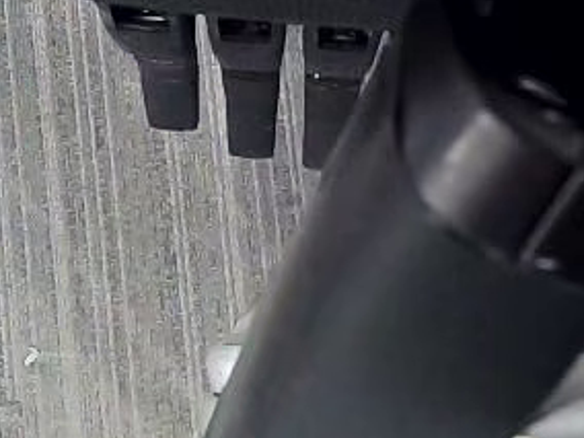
1. Could you estimate how far point (219, 138) is from the camera? In cm, please. Tell me briefly.
Depth: 58.3 centimeters.
2. please estimate depth for point (223, 190)
In cm, please. Tell me briefly.
58.3 centimeters from the camera.
3. Could you estimate how far point (239, 186) is from the camera? In cm, please. Answer in a sentence.
It's 58.3 centimeters away.
4. Which object lies further away from the lens, point (17, 369) or point (243, 434)? Answer in a sentence.
That would be point (17, 369).
5. Can you tell if point (305, 239) is more than 4.6 centimeters away from the camera?
yes
